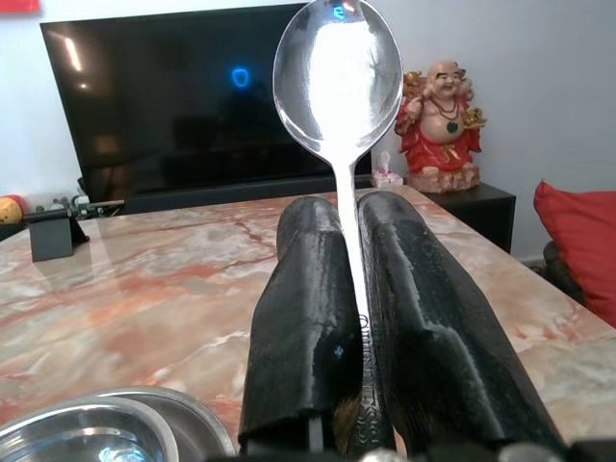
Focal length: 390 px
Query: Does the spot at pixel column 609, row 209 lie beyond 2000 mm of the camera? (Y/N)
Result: N
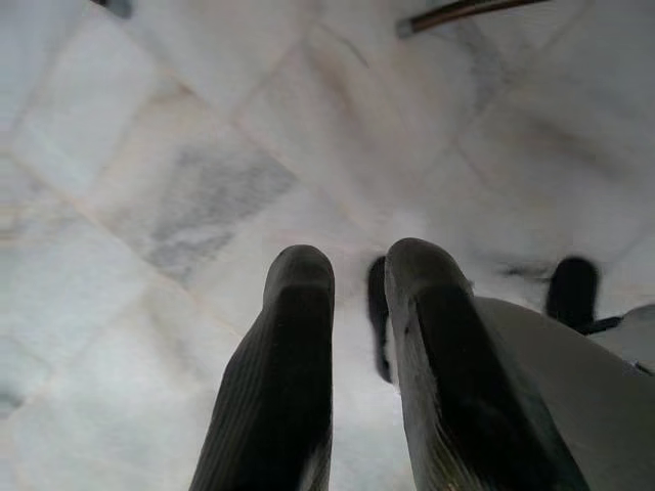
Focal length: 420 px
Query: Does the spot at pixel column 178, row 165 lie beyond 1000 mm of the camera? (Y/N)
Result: N
